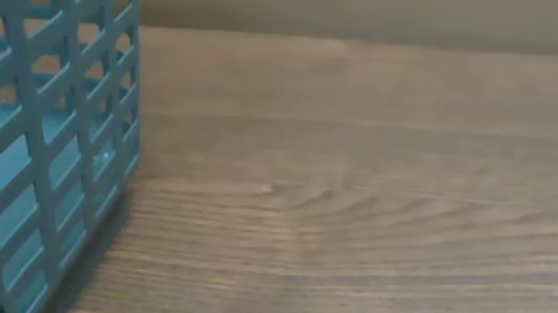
<question>Camera distance of point (53, 46) (inches)? Tell me briefly.</question>
<answer>About 9.5 inches from the camera.</answer>
<question>Which sits further from the lens, point (65, 242) or point (366, 27)? Answer in a sentence.</question>
<answer>Point (366, 27) is the farther one.</answer>
<question>How far into the scene is point (362, 38), counting from the camera (inches)? Tell me briefly.</question>
<answer>24.5 inches.</answer>
<question>Which is nearer in depth, point (51, 21) or point (434, 132)? Answer in a sentence.</question>
<answer>Point (51, 21) is nearer the lens.</answer>
<question>How far is point (38, 204) from where the picture was taken (inches)? Tell me briefly.</question>
<answer>About 10.0 inches.</answer>
